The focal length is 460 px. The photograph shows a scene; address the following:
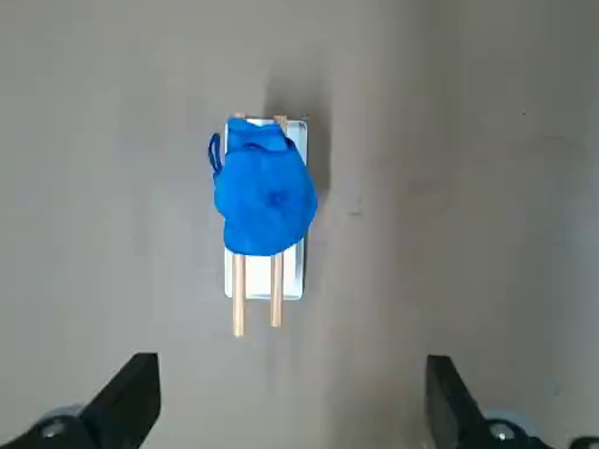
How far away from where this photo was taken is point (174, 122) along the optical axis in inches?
23.73

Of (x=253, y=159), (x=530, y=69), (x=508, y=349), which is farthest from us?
(x=508, y=349)

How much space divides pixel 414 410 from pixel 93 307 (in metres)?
0.479

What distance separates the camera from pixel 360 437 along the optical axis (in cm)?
66.8

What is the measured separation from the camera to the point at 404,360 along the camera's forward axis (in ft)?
2.117

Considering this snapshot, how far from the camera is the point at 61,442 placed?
0.096 m

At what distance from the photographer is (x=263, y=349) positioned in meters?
0.650

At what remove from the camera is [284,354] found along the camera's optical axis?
650mm

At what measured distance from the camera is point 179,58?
0.589 m

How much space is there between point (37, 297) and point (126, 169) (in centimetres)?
22.3

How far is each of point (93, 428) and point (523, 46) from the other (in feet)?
2.084

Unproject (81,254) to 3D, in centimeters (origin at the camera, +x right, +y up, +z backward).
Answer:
(-29.7, -4.1, -63.6)

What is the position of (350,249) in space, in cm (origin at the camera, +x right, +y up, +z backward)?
(6.9, -3.4, -62.2)

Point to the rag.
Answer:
(265,196)

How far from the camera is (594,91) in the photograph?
0.577 m

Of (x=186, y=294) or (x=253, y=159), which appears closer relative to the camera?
(x=253, y=159)

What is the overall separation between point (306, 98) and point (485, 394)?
0.488 meters
